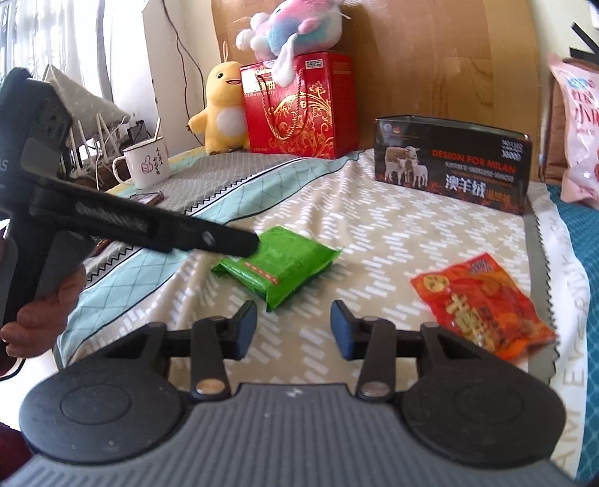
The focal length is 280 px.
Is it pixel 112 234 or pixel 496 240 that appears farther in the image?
pixel 496 240

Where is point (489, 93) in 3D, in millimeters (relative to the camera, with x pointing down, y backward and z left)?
(-248, -334, -334)

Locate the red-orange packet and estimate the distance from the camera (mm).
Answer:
(482,304), 133 mm

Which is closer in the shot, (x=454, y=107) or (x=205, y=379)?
(x=205, y=379)

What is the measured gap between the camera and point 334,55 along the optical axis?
15.93 inches

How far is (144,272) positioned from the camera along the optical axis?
0.775ft

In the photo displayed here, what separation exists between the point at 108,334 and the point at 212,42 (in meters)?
0.805

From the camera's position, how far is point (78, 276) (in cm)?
13.3

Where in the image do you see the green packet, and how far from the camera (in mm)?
(279, 266), 189 mm

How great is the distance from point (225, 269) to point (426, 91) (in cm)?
45.7

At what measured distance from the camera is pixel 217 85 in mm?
524

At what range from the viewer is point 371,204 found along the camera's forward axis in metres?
0.293

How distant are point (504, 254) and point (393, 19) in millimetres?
449

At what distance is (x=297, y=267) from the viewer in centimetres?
18.7

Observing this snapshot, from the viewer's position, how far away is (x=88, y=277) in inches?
9.39

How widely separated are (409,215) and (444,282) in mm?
110

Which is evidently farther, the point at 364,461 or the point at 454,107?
the point at 454,107

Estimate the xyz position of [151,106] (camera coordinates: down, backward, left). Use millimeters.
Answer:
(-412, -711, 434)

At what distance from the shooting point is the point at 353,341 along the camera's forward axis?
0.302 ft

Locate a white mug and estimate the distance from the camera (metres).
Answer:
(144, 161), 0.464 metres
